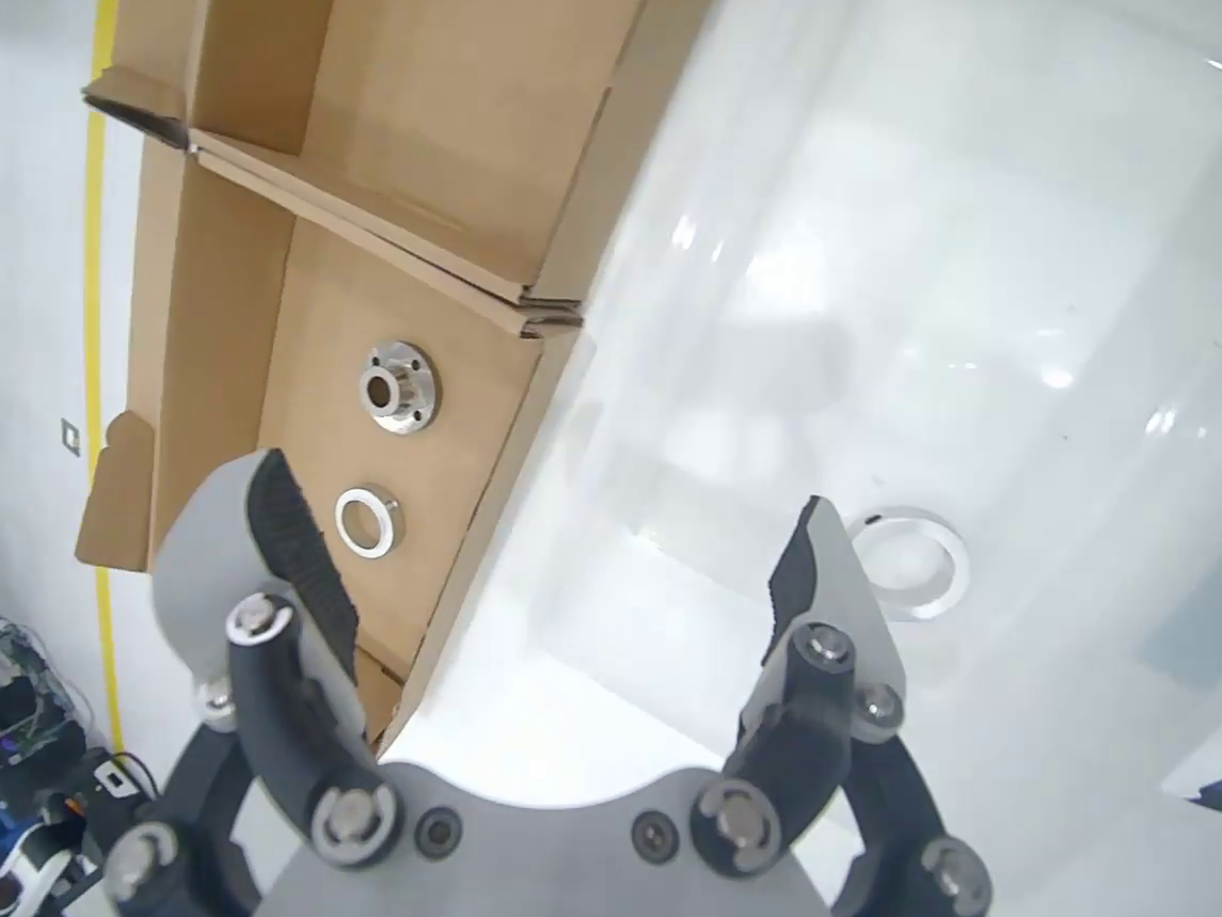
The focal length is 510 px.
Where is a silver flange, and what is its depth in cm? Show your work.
Pixel: (399, 394)
Edge pixels: (398, 341), (398, 433)
Span in pixels = 433 - 341 = 92 px
Real span ≈ 5.6 cm
Distance = focal length * real span / span in pixels = 510 * 5.6 / 92 = 31.0 cm
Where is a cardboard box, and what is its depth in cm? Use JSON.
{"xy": [399, 120], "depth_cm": 26.8}
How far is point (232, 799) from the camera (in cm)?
7.6
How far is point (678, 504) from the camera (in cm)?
26.5
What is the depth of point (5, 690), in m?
2.919
